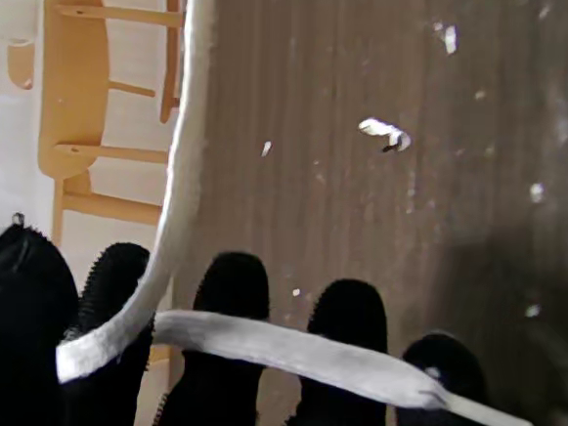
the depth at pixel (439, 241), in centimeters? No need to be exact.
approx. 15 cm
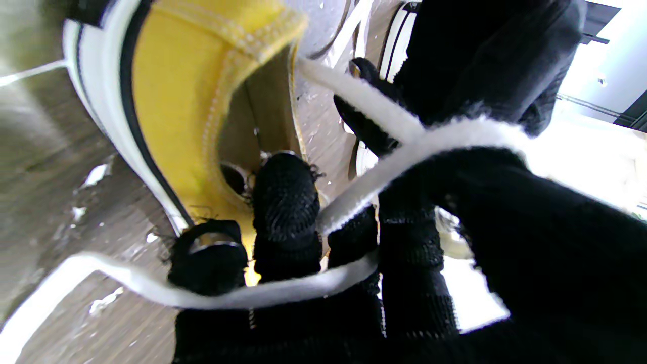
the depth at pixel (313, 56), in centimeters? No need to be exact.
approx. 20 cm
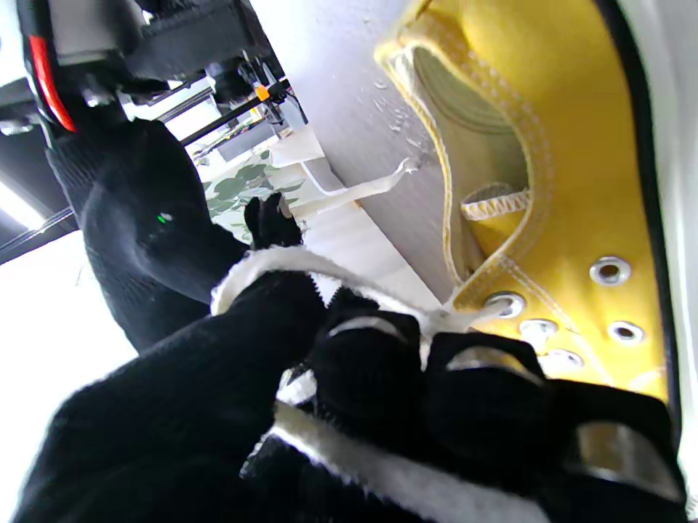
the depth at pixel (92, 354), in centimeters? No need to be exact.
approx. 60 cm
